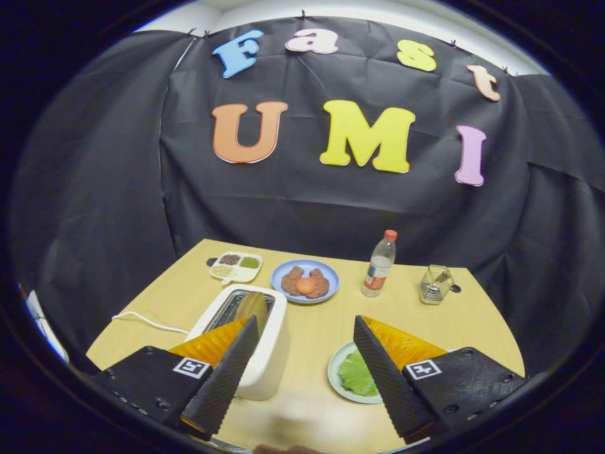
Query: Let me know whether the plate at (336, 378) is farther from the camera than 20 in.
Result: no
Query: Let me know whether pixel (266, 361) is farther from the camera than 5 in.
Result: yes
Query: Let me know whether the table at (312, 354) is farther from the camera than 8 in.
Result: yes
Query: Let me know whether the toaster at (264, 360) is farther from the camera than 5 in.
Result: yes
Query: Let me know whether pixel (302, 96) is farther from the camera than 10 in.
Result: yes
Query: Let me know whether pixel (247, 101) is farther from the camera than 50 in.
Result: no
